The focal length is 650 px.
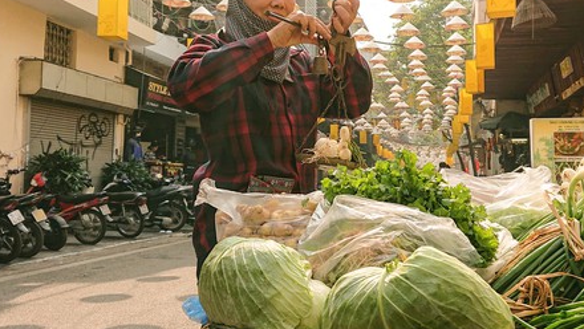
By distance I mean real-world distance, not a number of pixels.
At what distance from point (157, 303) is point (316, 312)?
5068 millimetres

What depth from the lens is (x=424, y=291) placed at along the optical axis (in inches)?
45.8

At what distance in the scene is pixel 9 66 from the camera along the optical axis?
13567 mm

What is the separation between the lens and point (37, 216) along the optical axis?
8.77m

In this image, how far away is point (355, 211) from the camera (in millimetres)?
1570

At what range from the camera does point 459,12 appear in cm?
1458

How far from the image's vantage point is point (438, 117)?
3900 centimetres

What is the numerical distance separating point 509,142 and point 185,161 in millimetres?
10008

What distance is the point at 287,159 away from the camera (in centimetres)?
216

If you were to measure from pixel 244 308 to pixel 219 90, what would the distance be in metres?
0.81

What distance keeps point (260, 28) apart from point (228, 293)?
1.10 meters

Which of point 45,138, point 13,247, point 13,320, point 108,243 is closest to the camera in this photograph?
point 13,320

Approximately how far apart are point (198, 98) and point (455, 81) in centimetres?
2277

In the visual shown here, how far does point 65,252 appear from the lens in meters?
9.81

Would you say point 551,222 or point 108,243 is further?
point 108,243

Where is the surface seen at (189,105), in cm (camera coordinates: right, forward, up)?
(-32, 205, 19)

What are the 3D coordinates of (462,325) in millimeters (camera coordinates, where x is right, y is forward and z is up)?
(300, 1137, -282)

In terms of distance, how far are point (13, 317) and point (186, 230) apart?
8251 millimetres

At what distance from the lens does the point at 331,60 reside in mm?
2019

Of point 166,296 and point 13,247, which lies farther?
point 13,247

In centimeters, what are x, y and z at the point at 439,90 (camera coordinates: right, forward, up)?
(814, 3493, 405)

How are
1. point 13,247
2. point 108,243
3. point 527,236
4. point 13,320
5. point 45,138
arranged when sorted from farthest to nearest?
1. point 45,138
2. point 108,243
3. point 13,247
4. point 13,320
5. point 527,236
